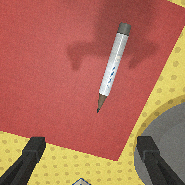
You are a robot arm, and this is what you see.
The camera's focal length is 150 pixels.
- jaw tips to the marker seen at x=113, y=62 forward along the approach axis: 11.7 centimetres.
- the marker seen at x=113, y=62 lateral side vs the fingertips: Right.
